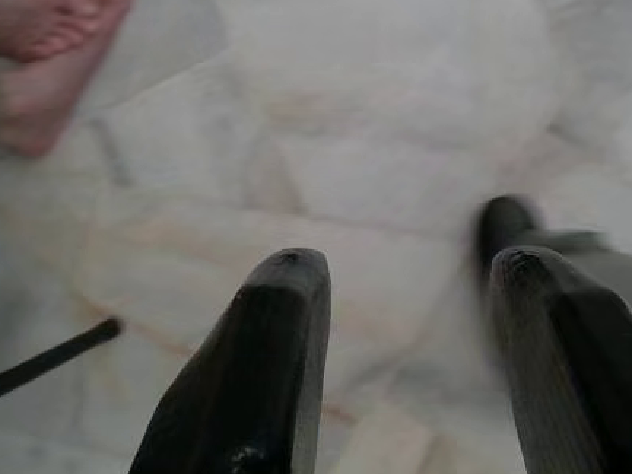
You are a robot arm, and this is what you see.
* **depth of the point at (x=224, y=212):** 29.3 in
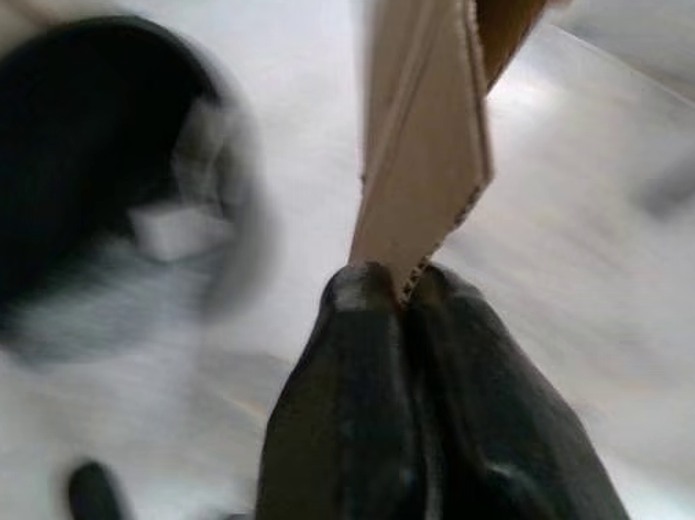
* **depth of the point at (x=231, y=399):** 26.5 in
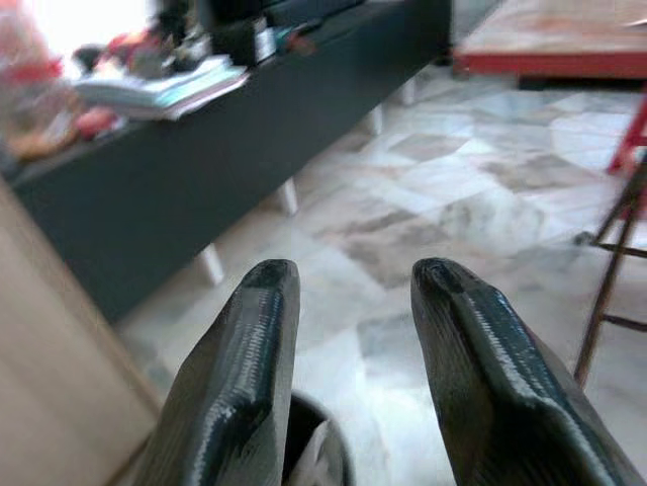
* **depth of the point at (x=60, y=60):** 32.4 in
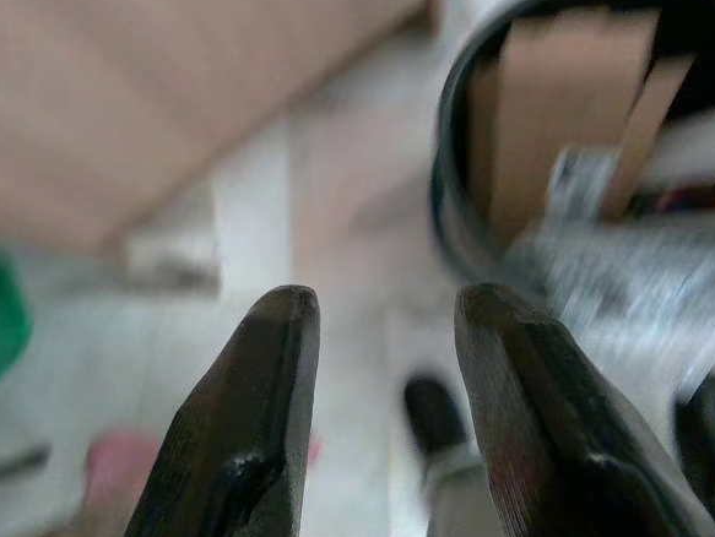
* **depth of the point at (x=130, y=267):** 29.9 in
